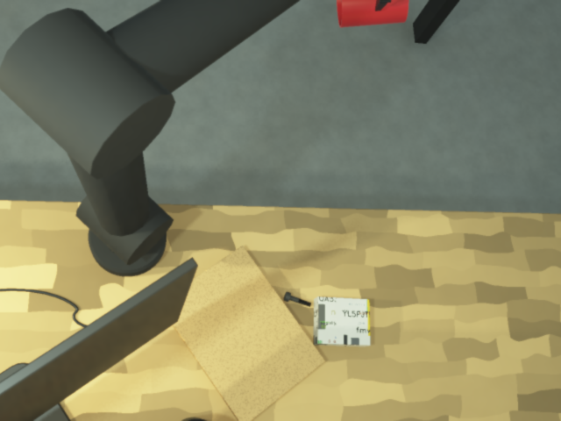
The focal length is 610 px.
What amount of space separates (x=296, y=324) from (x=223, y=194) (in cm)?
100.8

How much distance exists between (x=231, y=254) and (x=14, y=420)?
1.370ft

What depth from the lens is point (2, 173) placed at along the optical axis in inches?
70.47

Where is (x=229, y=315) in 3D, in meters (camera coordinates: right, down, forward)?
(-0.078, 0.159, 0.929)

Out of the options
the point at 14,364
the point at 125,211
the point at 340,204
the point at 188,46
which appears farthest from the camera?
the point at 340,204

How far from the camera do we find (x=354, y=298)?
3.178ft

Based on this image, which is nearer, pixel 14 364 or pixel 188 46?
pixel 188 46

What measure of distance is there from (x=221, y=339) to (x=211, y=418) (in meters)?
0.115

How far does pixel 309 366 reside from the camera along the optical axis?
931 millimetres

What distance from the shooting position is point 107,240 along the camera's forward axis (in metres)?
0.803

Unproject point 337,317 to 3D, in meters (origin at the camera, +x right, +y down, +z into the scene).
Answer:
(0.090, 0.168, 0.953)

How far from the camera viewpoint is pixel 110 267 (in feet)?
2.954

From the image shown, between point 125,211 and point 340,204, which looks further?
point 340,204

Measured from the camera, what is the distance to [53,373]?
1.600 ft

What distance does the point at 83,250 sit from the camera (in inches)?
36.76

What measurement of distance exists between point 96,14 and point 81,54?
5.631 feet

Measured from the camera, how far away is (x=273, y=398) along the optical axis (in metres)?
0.906

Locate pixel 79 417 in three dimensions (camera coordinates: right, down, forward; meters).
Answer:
(-0.283, 0.292, 0.865)

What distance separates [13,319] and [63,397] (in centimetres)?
21.1

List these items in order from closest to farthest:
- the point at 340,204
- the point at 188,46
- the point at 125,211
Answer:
the point at 188,46 < the point at 125,211 < the point at 340,204

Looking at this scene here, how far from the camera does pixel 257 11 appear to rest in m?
0.553

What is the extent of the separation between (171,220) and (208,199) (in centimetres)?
106.3

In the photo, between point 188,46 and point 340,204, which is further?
point 340,204
